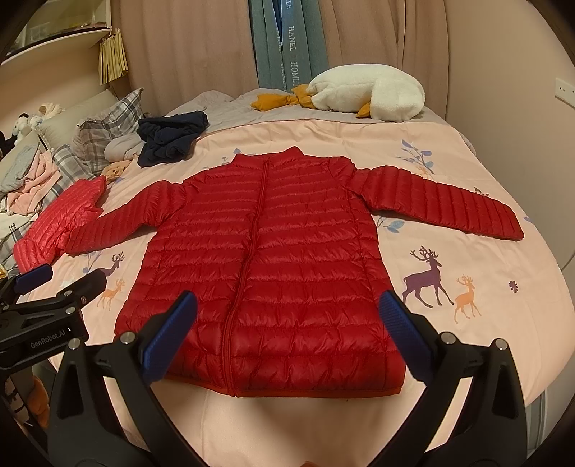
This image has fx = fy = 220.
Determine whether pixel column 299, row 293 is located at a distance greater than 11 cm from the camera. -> Yes
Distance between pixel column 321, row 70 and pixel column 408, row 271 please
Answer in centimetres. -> Straight line: 132.7 cm.
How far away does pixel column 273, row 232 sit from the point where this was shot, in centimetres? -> 35.8 cm, roughly.
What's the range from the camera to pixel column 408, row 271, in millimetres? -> It's roughly 296 mm from the lens.
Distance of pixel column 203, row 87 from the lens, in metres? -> The camera is 1.216 m from pixel column 203, row 87.
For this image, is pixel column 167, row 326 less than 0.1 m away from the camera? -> Yes
